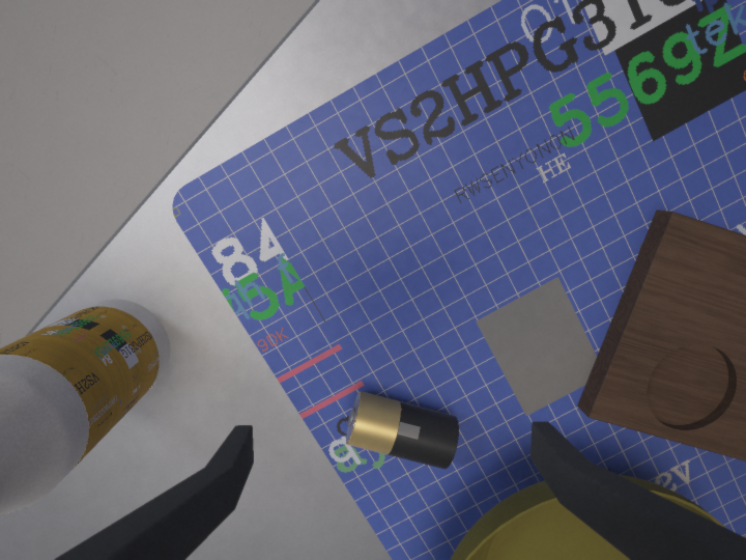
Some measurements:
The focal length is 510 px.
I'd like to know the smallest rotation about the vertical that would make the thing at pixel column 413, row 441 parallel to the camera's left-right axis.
approx. 17 degrees
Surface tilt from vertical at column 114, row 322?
approx. 0 degrees
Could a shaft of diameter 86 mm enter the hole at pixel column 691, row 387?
no
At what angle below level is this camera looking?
approx. 79 degrees
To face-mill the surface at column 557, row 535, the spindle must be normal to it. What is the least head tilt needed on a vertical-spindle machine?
approx. 0 degrees
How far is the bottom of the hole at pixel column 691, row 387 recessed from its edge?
approx. 6 mm
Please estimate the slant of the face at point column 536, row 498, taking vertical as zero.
approx. 6 degrees
